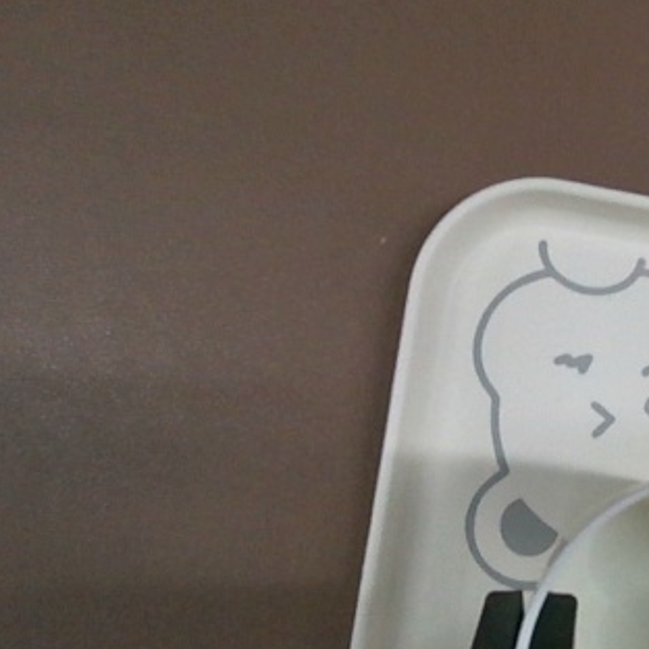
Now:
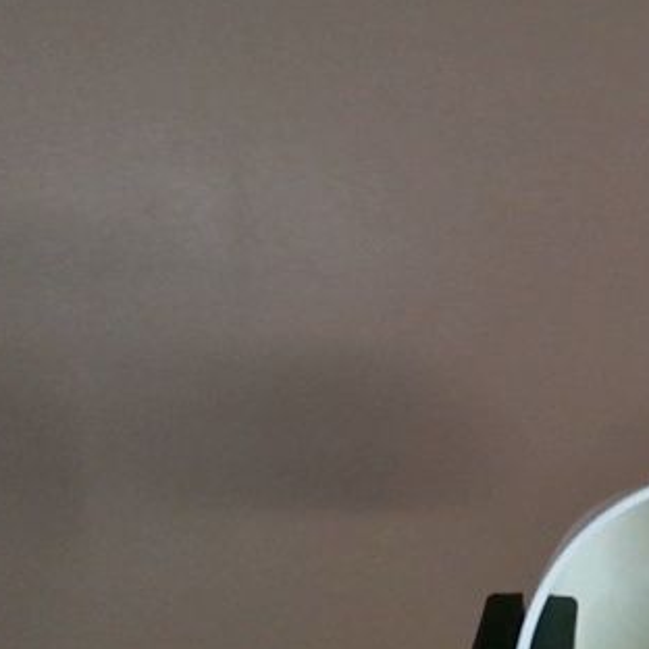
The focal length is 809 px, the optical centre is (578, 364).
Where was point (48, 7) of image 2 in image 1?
out of view
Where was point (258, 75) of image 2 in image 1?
out of view
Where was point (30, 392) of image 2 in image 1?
out of view
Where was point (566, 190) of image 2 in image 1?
out of view
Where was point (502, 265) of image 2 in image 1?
out of view
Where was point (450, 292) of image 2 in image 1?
out of view
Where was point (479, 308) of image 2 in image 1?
out of view
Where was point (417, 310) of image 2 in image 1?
out of view
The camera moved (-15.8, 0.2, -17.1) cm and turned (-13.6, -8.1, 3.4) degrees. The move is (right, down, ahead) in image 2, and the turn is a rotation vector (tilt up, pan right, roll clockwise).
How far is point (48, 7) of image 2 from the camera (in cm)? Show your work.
In image 1: out of view, so can't triangulate
Estimated depth: about 36.5 cm
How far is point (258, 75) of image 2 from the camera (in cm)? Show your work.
In image 1: out of view, so can't triangulate
Estimated depth: about 36.9 cm
